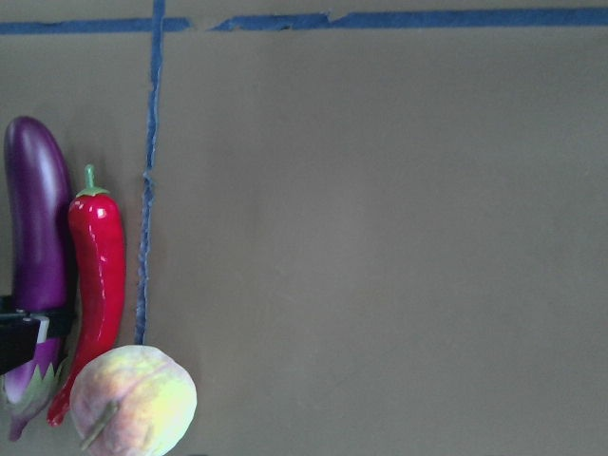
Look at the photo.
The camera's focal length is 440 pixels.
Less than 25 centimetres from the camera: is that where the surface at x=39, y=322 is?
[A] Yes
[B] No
[B] No
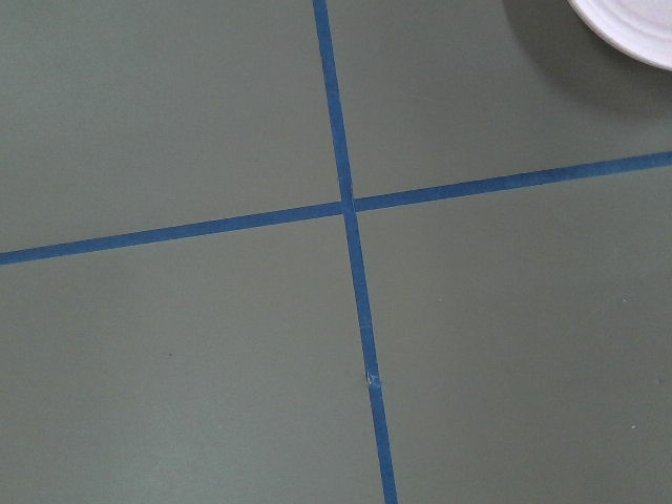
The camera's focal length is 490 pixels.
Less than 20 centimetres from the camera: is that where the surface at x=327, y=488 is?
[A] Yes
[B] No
[B] No
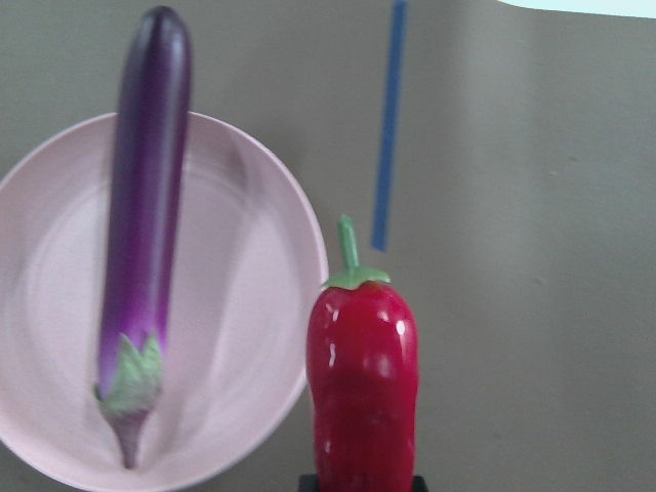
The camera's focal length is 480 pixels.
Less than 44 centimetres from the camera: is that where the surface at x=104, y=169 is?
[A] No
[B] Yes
[B] Yes
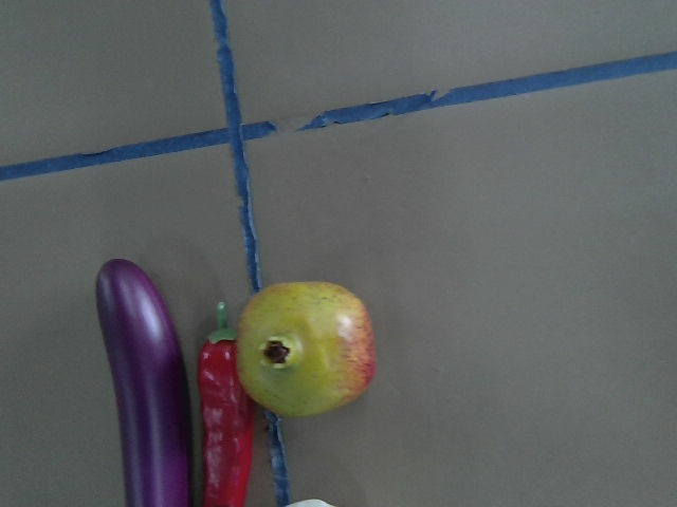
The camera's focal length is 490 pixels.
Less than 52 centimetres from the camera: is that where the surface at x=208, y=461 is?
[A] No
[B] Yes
[B] Yes
